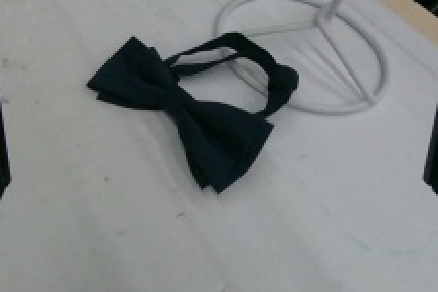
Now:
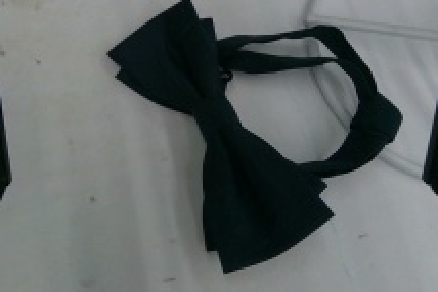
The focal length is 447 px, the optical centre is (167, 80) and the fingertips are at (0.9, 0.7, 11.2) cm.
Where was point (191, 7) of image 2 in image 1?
[138, 41]
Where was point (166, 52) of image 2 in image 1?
[129, 72]
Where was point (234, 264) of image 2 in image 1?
[223, 186]
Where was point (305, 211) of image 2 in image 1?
[256, 134]
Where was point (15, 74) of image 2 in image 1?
[21, 113]
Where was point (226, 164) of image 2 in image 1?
[194, 124]
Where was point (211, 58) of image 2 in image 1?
[163, 65]
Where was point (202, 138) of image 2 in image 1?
[171, 121]
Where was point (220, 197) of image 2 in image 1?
[197, 146]
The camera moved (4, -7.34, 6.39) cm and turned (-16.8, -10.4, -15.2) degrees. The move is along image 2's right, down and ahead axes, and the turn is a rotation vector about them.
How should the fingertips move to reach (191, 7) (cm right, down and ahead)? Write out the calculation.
Same point in image 1: (138, 41)
Lens distortion: small
Without the rotation = (138, 41) rotated by (16.8, 10.4, 15.2) degrees = (251, -94)
Disparity in y = -94 - 7 = -101 px
Pixels from centre = -94 - 80 = -174 px
Depth = (focal length · move down - pixels from centre · move ahead) / disparity = (447 · (-7.34) - (-174) · 6.39) / (-101) = (-3280.98 - (-1111.86)) / (-101) = -2169.12 / (-101) = 21.5 cm
Right of the camera = (x - centre x) · depth / focal length = (191 - 167) · 21.5 / 447 = 1.2 cm
Down from the camera = (y - centre y) · depth / focal length = (7 - 80) · 21.5 / 447 = -3.5 cm
Offset = (right, down, depth) - fingertips = (1.2, -3.5, 21.5) - (0.9, 0.7, 11.2) = (0.3, -4.2, 10.3) cm
Between the fingers? no
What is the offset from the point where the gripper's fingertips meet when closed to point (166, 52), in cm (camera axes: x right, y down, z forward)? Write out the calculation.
Same point in image 1: (129, 72)
Lens distortion: small
Without the rotation = (129, 72) rotated by (16.8, 10.4, 15.2) degrees = (232, -62)
Disparity in y = -62 - 52 = -114 px
Pixels from centre = -62 - 80 = -142 px
Depth = (focal length · move down - pixels from centre · move ahead) / disparity = (447 · (-7.34) - (-142) · 6.39) / (-114) = (-3280.98 - (-907.38)) / (-114) = -2373.6 / (-114) = 20.8 cm
Right of the camera = (x - centre x) · depth / focal length = (166 - 167) · 20.8 / 447 = 0.0 cm
Down from the camera = (y - centre y) · depth / focal length = (52 - 80) · 20.8 / 447 = -1.3 cm
Offset = (right, down, depth) - fingertips = (0.0, -1.3, 20.8) - (0.9, 0.7, 11.2) = (-0.9, -2.0, 9.6) cm
Between the fingers? no
